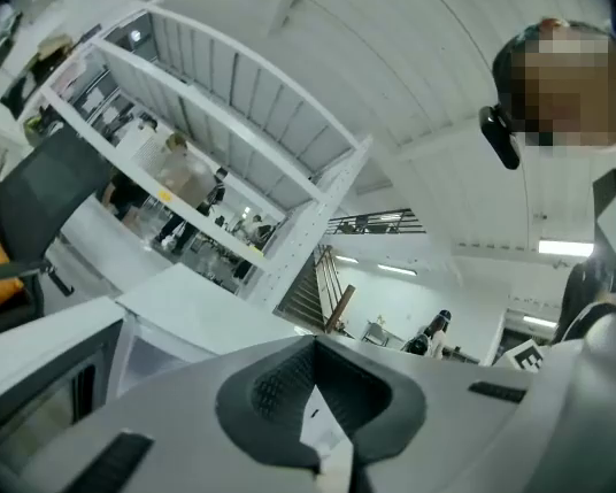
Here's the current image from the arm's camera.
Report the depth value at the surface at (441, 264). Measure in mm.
3264 mm.
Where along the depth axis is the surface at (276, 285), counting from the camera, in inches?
29.8 in.
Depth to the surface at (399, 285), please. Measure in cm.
419.5 cm.
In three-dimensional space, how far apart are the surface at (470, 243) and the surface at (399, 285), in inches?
91.1 in.
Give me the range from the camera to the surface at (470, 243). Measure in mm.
2171 mm.
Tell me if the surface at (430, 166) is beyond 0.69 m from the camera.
Yes.
